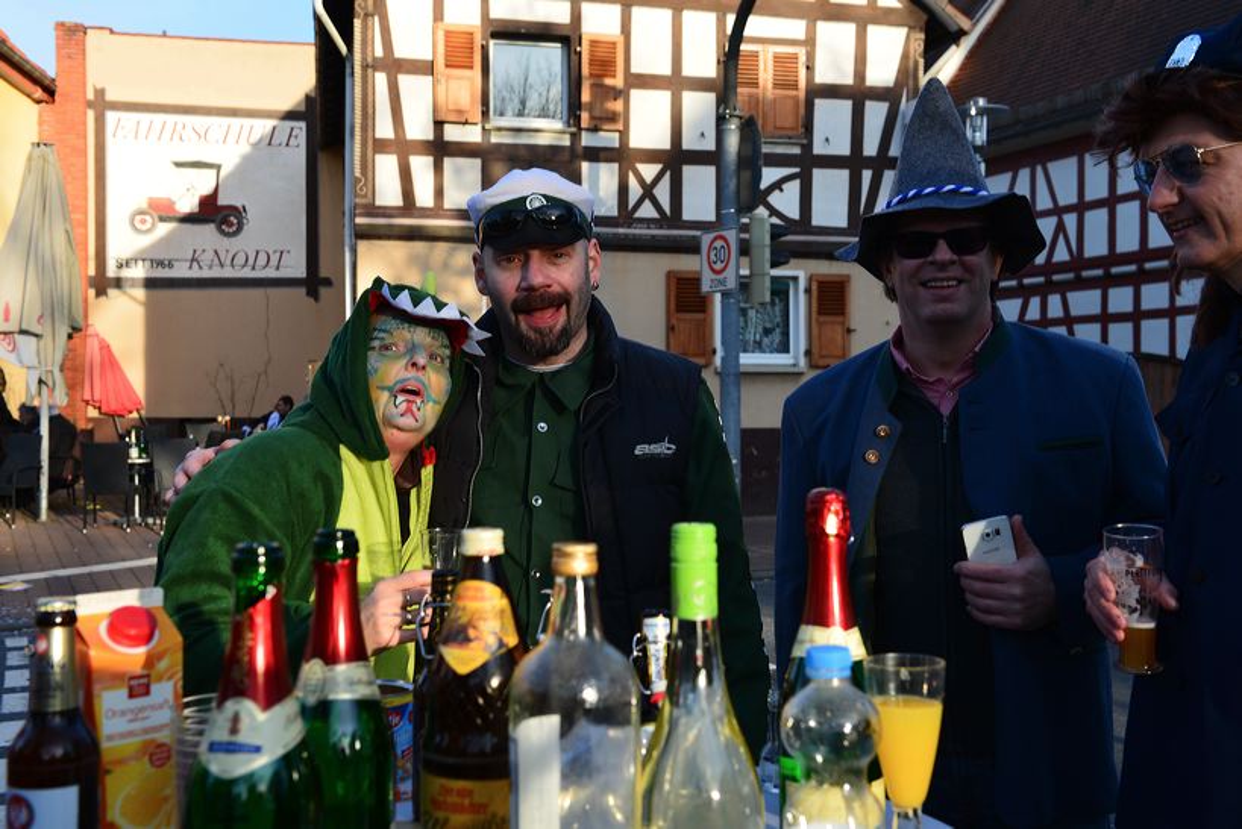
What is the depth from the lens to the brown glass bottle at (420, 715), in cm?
156.2
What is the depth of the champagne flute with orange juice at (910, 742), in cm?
132.4
